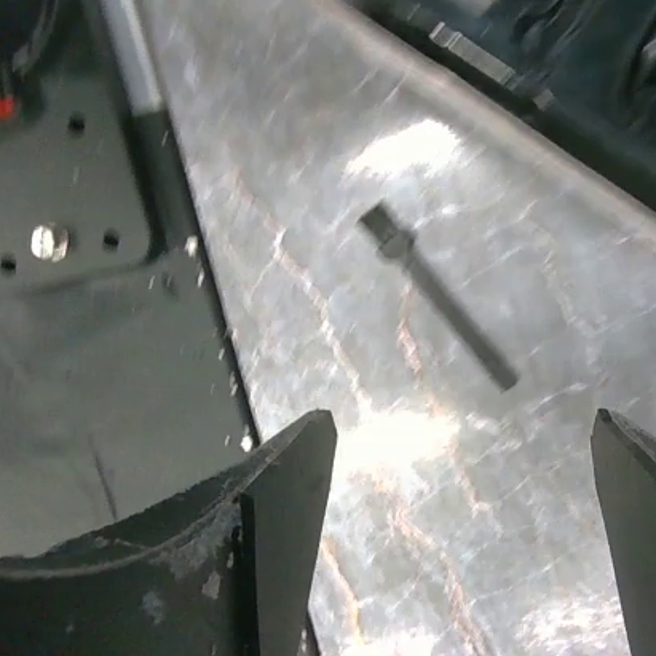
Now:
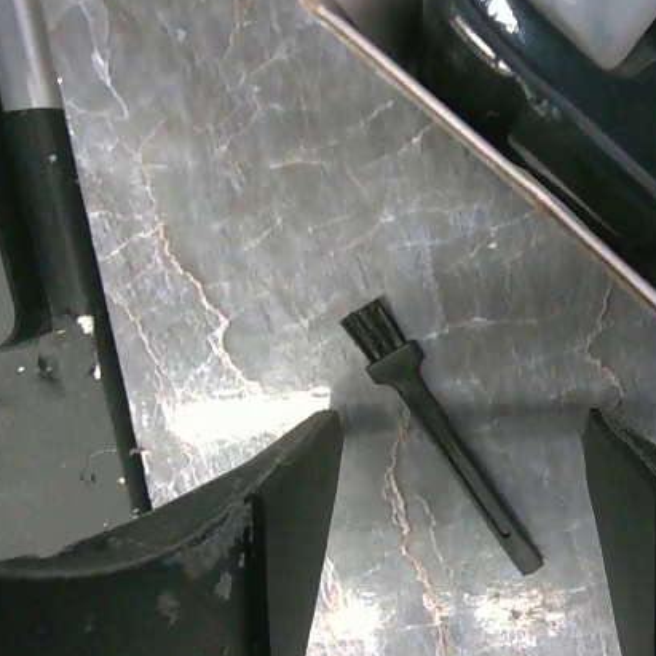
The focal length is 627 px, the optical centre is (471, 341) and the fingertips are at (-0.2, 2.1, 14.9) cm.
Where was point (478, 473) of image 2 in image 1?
[463, 320]
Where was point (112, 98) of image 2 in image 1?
[199, 95]
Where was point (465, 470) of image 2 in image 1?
[454, 319]
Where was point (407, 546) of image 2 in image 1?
[421, 379]
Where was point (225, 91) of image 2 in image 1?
[270, 79]
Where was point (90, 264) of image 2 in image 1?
[191, 208]
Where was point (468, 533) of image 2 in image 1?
[462, 365]
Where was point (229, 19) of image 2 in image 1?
[268, 35]
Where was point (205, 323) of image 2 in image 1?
[269, 233]
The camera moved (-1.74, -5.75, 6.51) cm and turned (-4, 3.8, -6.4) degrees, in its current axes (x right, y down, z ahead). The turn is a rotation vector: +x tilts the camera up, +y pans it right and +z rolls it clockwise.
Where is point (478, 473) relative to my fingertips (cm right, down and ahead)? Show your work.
In image 1: (463, 320)
Lens distortion: small
With the camera's turn undone = (463, 320) rotated by (4, -3.8, 6.4) degrees = (426, 273)
Parallax in y = 273 - 473 = -200 px
Pixels from centre = 273 - 341 = -68 px
Depth = (focal length × move down - pixels from centre × move ahead) / parallax = (627 × (-5.75) - (-68) × 6.51) / (-200) = (-3605.25 - (-442.68)) / (-200) = -3162.57 / (-200) = 15.8 cm
Right of the camera = (x - centre x) × depth / focal length = (478 - 471) × 15.8 / 627 = 0.2 cm
Down from the camera = (y - centre y) × depth / focal length = (473 - 341) × 15.8 / 627 = 3.3 cm
Offset = (right, down, depth) - fingertips = (0.2, 3.3, 15.8) - (-0.2, 2.1, 14.9) = (0.4, 1.2, 0.9) cm
Would closing now pinch that exact spot? maybe
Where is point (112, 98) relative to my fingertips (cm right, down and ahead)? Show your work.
In image 1: (199, 95)
Lens distortion: small
With the camera's turn undone = (199, 95) rotated by (4, -3.8, 6.4) degrees = (172, 1)
Parallax in y = 1 - 98 = -97 px
Pixels from centre = 1 - 341 = -340 px
Depth = (focal length × move down - pixels from centre × move ahead) / parallax = (627 × (-5.75) - (-340) × 6.51) / (-97) = (-3605.25 - (-2213.4)) / (-97) = -1391.85 / (-97) = 14.3 cm
Right of the camera ≈ -8.3 cm
Down from the camera ≈ -5.7 cm
Offset = (right, down, depth) - fingertips = (-8.3, -5.7, 14.3) - (-0.2, 2.1, 14.9) = (-8.1, -7.8, -0.6) cm
Would closing now pinch that exact spot? no
